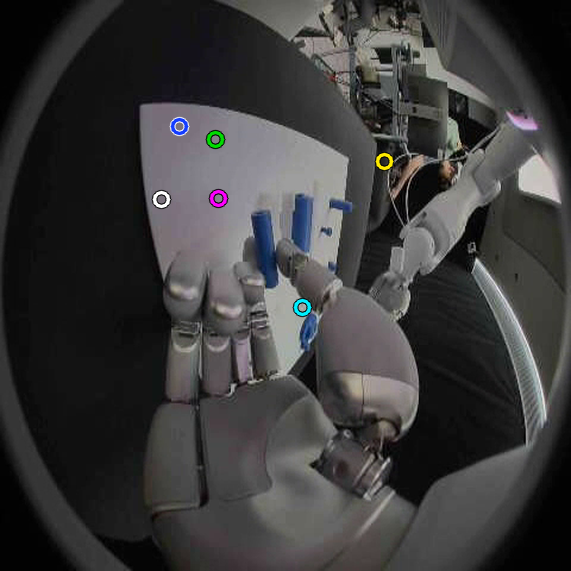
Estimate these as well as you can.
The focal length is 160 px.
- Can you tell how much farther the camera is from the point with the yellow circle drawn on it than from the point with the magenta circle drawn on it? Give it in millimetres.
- 880 millimeters
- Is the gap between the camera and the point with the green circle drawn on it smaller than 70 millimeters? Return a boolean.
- False
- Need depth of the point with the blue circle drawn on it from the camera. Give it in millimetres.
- 81 millimeters
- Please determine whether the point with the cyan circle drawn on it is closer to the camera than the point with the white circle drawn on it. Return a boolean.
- False
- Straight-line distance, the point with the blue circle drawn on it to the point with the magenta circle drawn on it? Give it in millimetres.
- 60 millimeters
